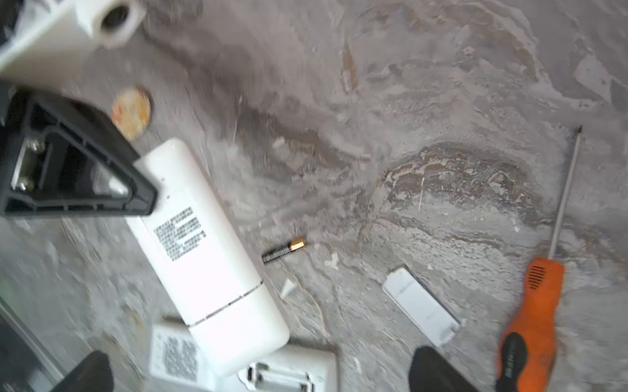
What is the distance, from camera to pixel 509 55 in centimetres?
30.7

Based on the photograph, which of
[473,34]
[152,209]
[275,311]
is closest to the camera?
[152,209]

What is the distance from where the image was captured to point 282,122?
0.33 m

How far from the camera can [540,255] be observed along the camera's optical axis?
0.958 ft

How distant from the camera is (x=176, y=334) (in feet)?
1.03

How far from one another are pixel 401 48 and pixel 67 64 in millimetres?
274

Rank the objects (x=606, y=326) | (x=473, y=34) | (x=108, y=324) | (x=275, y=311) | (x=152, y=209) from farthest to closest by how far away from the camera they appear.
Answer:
(x=108, y=324) > (x=473, y=34) > (x=606, y=326) > (x=275, y=311) > (x=152, y=209)

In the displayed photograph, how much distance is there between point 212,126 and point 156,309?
0.19 metres

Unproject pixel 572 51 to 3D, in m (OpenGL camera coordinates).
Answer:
(0.201, 0.109, -0.300)

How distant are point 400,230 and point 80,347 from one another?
1.211ft

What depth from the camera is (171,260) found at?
0.18 m

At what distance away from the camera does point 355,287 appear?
31.0 cm

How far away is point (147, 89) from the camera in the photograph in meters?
0.37

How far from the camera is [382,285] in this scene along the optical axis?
30.3cm

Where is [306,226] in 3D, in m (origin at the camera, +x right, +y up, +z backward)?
(-0.010, -0.026, -0.321)

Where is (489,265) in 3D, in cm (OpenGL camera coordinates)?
(13.5, -5.1, -29.7)

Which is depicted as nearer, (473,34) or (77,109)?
(77,109)

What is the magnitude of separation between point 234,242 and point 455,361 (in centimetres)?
21.0

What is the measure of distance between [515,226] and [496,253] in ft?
0.08

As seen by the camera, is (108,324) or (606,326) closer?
(606,326)

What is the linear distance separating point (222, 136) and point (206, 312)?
0.20 meters

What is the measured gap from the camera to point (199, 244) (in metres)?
0.19

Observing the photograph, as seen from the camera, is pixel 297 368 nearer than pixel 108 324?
Yes
